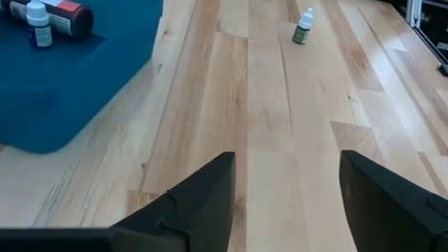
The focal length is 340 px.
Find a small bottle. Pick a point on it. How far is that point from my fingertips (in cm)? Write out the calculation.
Where the fingertips would meet: pixel (291, 168), depth: about 11.0 cm
Small bottle: pixel (300, 35), depth: about 46.5 cm
Ahead = object depth - fingertip depth = 46.5 - 11.0 = 35.5 cm
Right of the fingertips: about 4.6 cm
Down from the fingertips: about -12.2 cm
Distance = sqrt(ahead^2 + right^2 + down^2) = sqrt(35.5^2 + 4.6^2 + (-12.2)^2) = 37.8 cm
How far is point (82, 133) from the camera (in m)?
0.260
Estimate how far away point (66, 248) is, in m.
0.035
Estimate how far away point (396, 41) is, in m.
0.565
